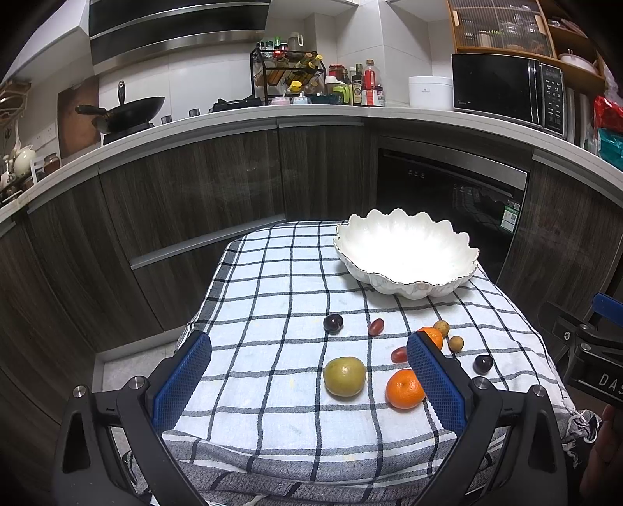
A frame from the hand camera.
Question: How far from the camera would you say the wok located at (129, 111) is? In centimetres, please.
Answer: 52.6 centimeters.

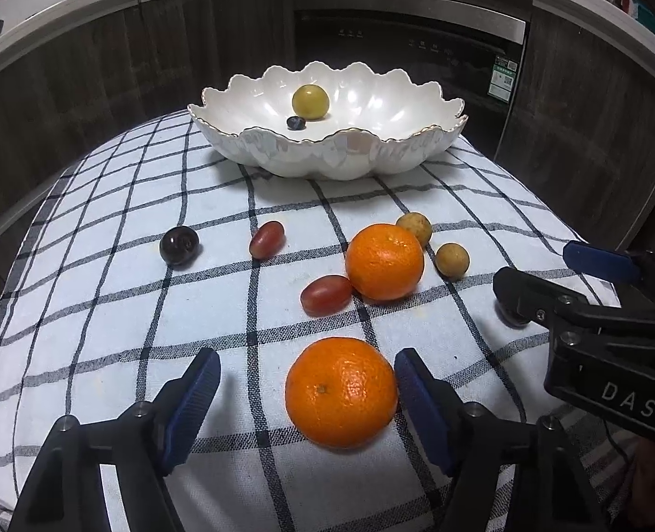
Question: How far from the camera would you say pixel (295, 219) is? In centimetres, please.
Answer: 21.9 centimeters.

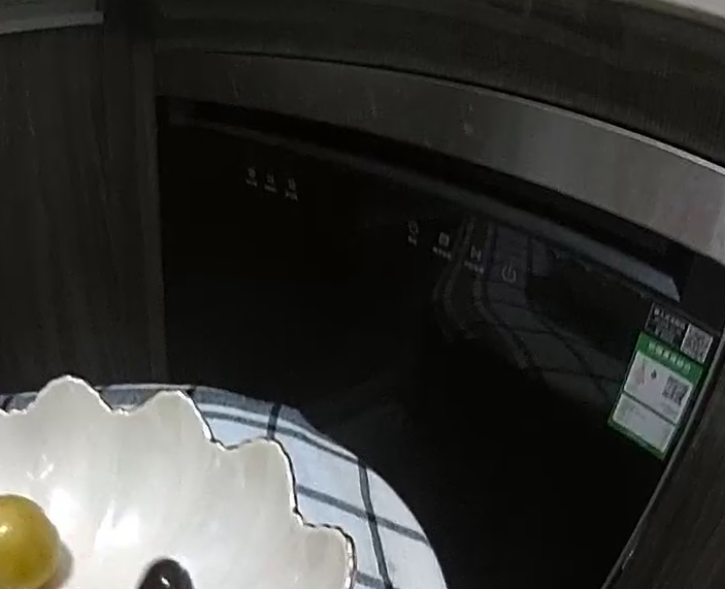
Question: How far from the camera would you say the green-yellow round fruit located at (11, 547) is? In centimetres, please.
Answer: 23.6 centimeters.

